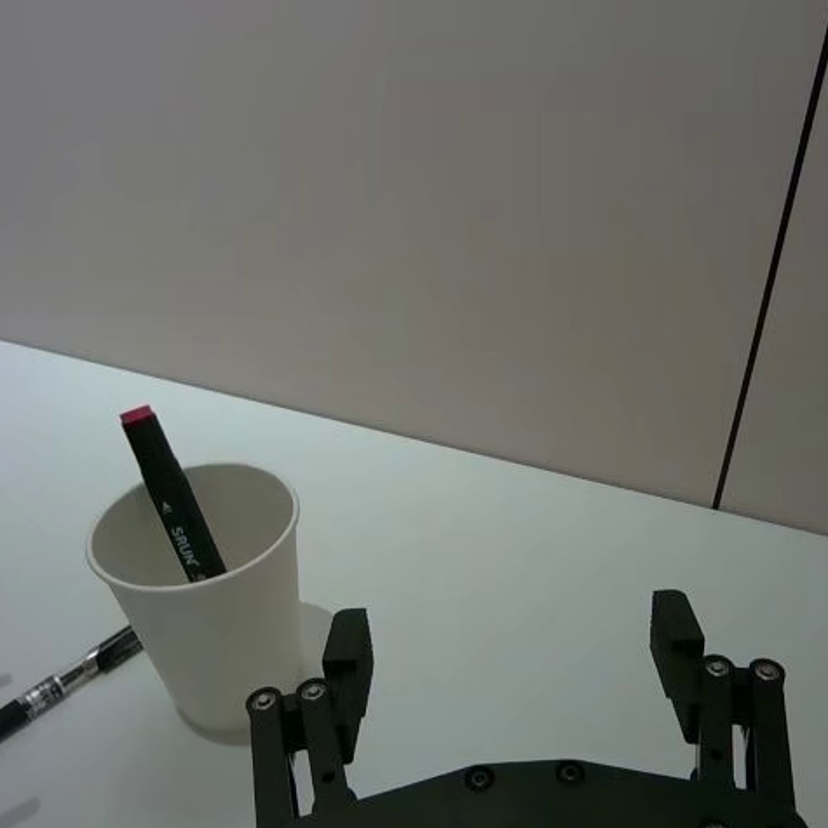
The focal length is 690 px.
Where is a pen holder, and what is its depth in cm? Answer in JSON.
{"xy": [222, 637], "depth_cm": 29.4}
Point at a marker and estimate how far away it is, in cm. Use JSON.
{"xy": [168, 483], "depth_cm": 31.9}
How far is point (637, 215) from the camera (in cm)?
41.0
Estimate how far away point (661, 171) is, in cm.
39.2
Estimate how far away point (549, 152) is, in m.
0.411
